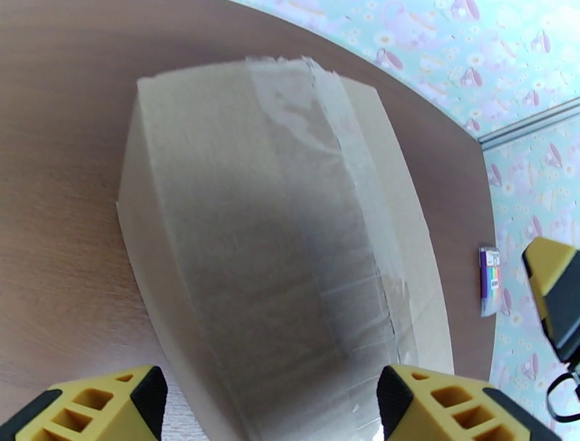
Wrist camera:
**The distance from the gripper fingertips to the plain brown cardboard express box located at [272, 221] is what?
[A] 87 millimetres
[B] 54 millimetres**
[B]

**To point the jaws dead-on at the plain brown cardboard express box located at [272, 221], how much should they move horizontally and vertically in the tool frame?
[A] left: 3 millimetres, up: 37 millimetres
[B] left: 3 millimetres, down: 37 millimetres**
[A]

